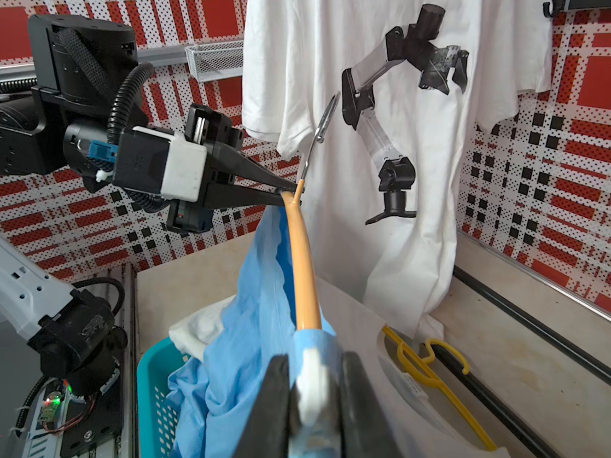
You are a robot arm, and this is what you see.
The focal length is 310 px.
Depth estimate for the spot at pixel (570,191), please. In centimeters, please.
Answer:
Looks like 55.0 centimeters.
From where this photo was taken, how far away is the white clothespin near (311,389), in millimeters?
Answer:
81 millimeters.
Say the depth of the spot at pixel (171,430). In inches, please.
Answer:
Roughly 15.0 inches.
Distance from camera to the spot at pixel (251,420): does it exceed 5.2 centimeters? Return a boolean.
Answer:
true
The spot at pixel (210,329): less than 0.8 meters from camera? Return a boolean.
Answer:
true
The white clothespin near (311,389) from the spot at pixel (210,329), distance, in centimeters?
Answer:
~39.6 centimeters
